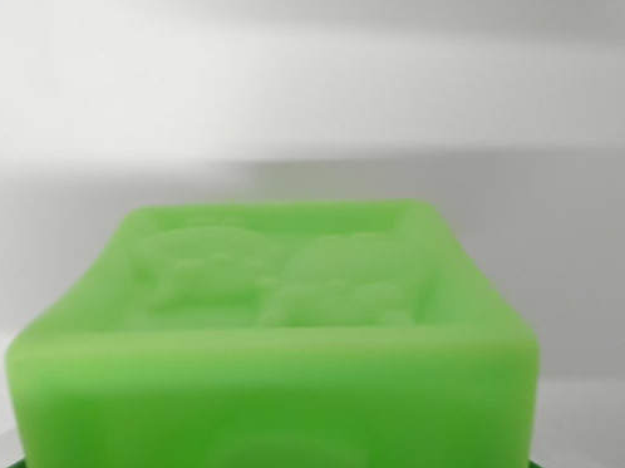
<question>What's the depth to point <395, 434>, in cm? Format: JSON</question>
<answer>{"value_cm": 7.4}</answer>
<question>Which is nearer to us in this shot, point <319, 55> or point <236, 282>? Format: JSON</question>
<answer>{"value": "point <236, 282>"}</answer>
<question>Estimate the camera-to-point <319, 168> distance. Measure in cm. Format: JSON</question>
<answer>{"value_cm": 13.6}</answer>
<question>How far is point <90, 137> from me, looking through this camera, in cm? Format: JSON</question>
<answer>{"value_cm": 13.3}</answer>
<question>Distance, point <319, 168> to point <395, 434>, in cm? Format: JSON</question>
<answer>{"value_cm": 7.3}</answer>
